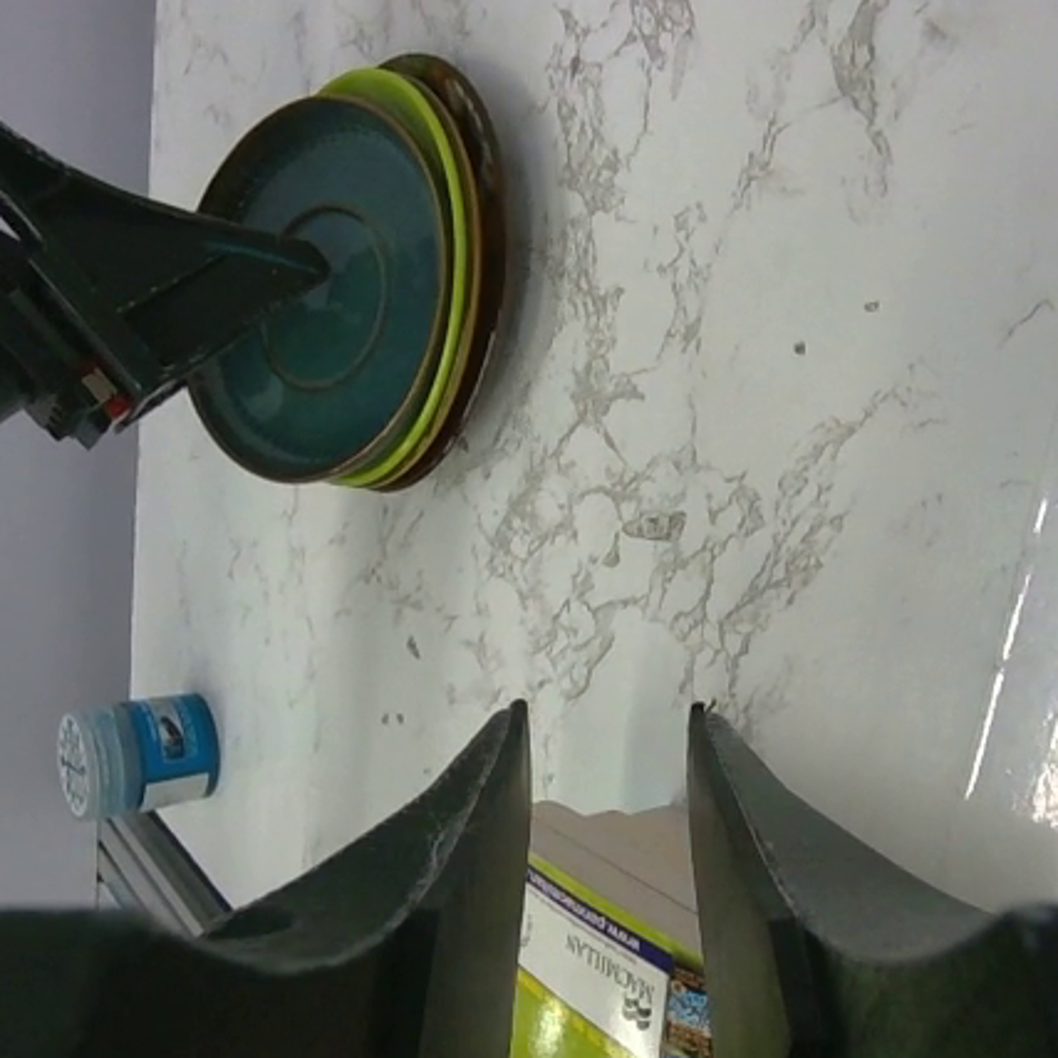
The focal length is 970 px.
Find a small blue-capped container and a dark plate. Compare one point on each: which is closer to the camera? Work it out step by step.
Small blue-capped container: at (135, 756), depth ≈ 53.2 cm
Dark plate: at (320, 385), depth ≈ 37.0 cm
Compare the depths: 37.0 < 53.2
Closer: dark plate
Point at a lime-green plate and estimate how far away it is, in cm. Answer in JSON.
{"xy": [392, 92], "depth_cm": 33.6}
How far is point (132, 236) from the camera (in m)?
0.306
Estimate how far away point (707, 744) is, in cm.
12.6
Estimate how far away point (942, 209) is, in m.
0.224
